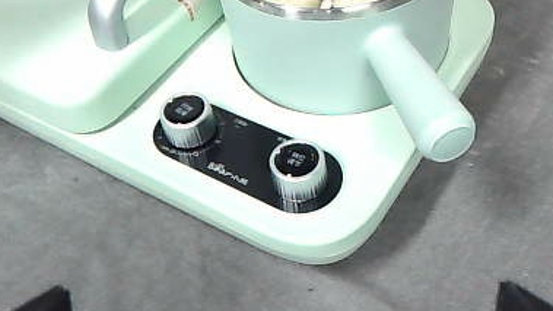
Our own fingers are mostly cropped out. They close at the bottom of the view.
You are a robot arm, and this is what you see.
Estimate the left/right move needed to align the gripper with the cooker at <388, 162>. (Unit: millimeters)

63 to the right

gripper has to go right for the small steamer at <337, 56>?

Yes

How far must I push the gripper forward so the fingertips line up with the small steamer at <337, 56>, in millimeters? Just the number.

273

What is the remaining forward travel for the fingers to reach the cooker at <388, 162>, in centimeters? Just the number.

26.2

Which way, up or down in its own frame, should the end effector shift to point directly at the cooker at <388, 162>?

down

